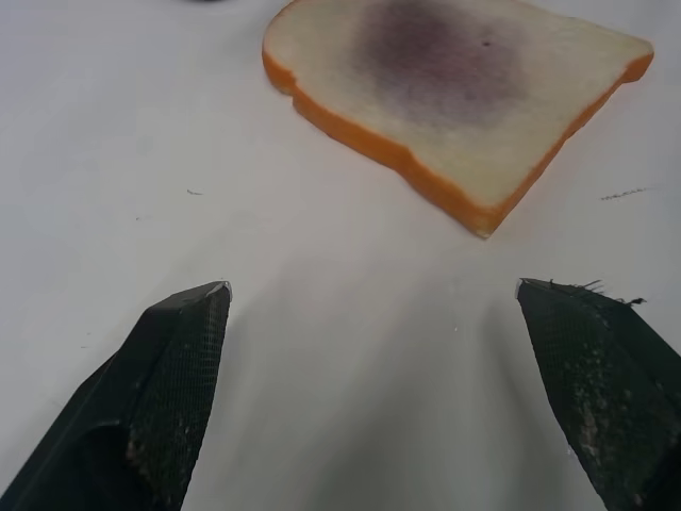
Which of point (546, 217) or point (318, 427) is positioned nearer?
point (318, 427)

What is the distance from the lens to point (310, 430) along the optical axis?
0.110m

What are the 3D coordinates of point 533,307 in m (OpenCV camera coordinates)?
(0.045, 0.011, 0.098)

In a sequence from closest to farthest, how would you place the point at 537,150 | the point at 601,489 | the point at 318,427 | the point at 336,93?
1. the point at 601,489
2. the point at 318,427
3. the point at 537,150
4. the point at 336,93

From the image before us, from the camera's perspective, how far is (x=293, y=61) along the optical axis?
0.545 ft

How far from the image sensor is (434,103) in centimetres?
14.8

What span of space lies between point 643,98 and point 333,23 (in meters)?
0.124

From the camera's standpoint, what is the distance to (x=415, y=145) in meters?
0.140

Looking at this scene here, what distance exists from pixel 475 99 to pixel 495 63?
2.2 cm

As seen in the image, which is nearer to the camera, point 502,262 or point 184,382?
point 184,382

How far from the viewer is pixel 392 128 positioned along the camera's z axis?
0.144 metres

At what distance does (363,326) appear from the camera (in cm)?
12.2

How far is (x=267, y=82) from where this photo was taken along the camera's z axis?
180 mm

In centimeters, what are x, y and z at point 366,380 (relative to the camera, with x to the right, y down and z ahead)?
(0.7, 3.3, 11.5)

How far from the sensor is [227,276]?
13.4cm

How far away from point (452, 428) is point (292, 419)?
4.2cm

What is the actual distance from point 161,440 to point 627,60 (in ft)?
0.615

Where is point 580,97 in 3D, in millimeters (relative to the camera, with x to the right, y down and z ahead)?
(83, -56, 144)

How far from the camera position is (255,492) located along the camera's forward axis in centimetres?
10.4

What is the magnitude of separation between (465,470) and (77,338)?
0.118m

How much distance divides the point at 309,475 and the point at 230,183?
0.329 feet

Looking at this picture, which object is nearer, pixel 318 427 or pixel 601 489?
pixel 601 489

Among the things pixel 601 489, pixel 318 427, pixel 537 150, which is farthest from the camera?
pixel 537 150
